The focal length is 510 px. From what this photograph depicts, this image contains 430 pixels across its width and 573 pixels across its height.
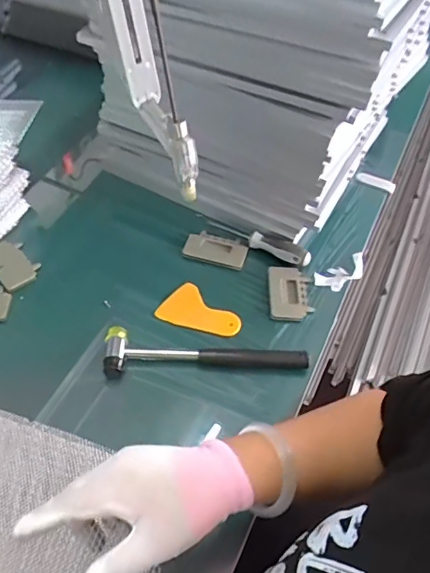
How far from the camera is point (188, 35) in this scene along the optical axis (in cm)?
57.4

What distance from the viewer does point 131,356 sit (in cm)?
59.5

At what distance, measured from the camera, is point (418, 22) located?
578mm

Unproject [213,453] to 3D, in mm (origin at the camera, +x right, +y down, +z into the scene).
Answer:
(-1, 130, 384)

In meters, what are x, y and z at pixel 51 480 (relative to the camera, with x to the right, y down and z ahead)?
(-0.164, 0.195, 0.479)

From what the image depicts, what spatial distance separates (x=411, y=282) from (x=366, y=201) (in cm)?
20.3

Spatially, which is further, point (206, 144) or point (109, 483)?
point (206, 144)

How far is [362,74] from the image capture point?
51.7 cm

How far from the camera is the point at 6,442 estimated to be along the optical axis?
19.68 inches

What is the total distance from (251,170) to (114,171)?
9.63 inches

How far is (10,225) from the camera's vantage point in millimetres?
731

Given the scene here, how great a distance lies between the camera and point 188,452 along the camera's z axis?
1.270 ft

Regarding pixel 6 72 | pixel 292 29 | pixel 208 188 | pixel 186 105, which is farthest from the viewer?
pixel 6 72

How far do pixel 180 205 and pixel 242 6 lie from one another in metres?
0.317

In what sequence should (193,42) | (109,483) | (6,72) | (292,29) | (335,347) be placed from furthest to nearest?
(6,72)
(335,347)
(193,42)
(292,29)
(109,483)

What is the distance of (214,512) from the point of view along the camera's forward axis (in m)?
0.361

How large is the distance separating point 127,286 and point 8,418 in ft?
1.579

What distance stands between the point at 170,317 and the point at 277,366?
148 millimetres

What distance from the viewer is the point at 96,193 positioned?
0.857m

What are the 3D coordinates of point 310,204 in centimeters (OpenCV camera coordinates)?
(12.1, -10.3, 68.0)

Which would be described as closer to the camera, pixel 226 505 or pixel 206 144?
pixel 226 505

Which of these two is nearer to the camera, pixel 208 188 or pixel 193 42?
pixel 193 42

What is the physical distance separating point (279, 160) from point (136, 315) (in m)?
0.474
